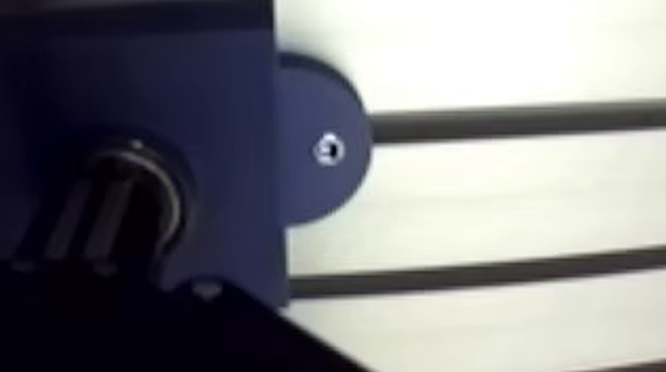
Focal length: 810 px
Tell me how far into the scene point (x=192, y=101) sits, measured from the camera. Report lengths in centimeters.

Approximately 17.5 cm.

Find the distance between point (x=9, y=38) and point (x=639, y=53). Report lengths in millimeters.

Around 159 mm, point to point.

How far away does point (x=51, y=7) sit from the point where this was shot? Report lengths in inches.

Point (x=51, y=7) sits about 7.2 in away.

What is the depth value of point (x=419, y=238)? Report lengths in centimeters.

22.7 cm or so.

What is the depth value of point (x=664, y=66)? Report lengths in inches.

Depth: 8.1 in.

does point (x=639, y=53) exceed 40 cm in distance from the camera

No.

